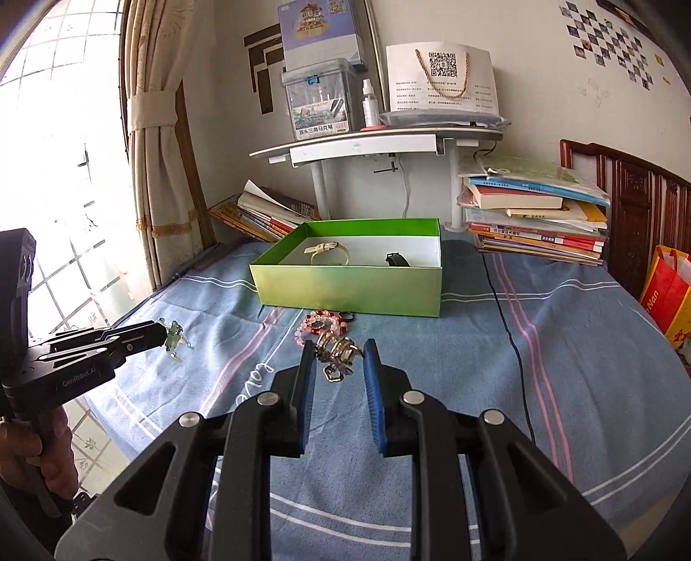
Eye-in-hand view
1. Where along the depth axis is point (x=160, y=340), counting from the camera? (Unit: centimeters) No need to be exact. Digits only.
17
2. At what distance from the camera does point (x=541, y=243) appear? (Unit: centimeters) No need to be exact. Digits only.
40
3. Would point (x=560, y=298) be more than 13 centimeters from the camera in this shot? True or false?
true
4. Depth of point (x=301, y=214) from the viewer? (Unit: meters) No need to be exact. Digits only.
0.65
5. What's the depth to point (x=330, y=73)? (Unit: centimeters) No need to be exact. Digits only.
43
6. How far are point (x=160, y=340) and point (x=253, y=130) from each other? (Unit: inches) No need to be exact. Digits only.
29
